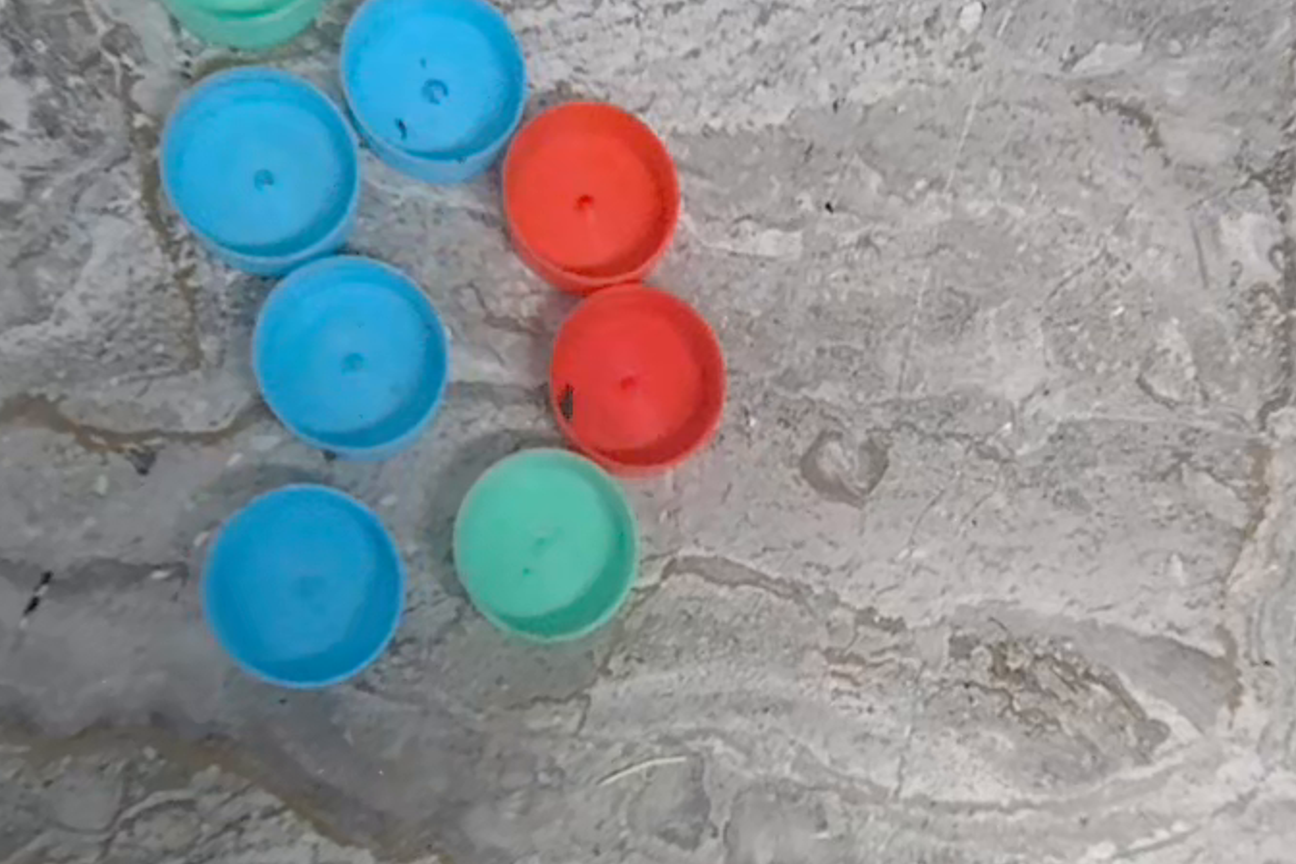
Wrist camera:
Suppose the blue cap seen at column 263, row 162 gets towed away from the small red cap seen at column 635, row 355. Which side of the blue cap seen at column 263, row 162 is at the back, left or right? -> right
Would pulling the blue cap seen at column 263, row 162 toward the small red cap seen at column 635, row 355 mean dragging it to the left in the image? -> no
